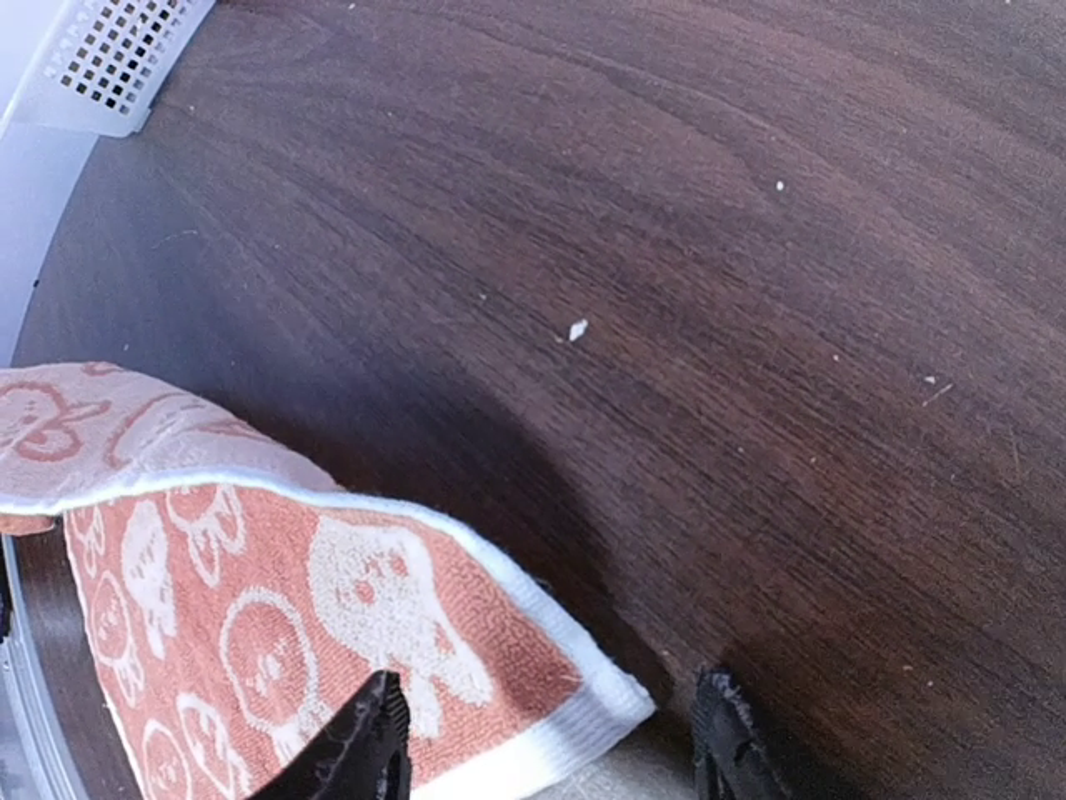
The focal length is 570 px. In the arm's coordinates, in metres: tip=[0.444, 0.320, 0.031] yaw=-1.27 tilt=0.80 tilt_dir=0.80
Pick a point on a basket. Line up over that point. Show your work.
Basket: pixel (97, 67)
Going straight down, the gripper lands at: (571, 688)
Offset right in the picture ~ -0.301 m
Offset up in the picture ~ 0.316 m
Picture right, in the arm's axes = (cos(yaw), sin(yaw)) = (cos(-1.27), sin(-1.27)) = (0.296, -0.955)
Picture up, in the arm's axes = (-sin(yaw), cos(yaw)) = (0.955, 0.296)
Move = offset right * picture right + offset up * picture up = -0.301 * (0.296, -0.955) + 0.316 * (0.955, 0.296) = (0.213, 0.381) m
Target = tip + move = (0.444, 0.320) + (0.213, 0.381) = (0.657, 0.701) m
Distance to move = sqrt(0.213**2 + 0.381**2) = 0.436 m
Lined up already (within 0.02 m)? 0.436 >= 0.02, so no
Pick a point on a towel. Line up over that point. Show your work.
Towel: pixel (250, 587)
Going straight down, the gripper lands at: (571, 688)
Offset right in the picture ~ -0.109 m
Offset up in the picture ~ 0.014 m
Picture right, in the arm's axes = (cos(yaw), sin(yaw)) = (cos(-1.27), sin(-1.27)) = (0.296, -0.955)
Picture up, in the arm's axes = (-sin(yaw), cos(yaw)) = (0.955, 0.296)
Move = offset right * picture right + offset up * picture up = -0.109 * (0.296, -0.955) + 0.014 * (0.955, 0.296) = (-0.019, 0.108) m
Target = tip + move = (0.444, 0.320) + (-0.019, 0.108) = (0.425, 0.428) m
Distance to move = sqrt((-0.019)**2 + 0.108**2) = 0.110 m
Lined up already (within 0.02 m)? 0.110 >= 0.02, so no
